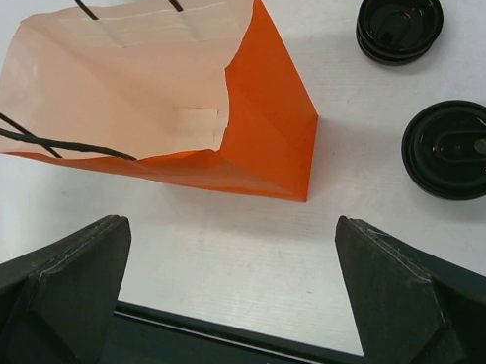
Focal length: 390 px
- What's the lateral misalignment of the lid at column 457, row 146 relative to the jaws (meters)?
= 0.19 right
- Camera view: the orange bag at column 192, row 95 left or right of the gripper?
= left
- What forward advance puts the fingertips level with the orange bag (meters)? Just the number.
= 0.28
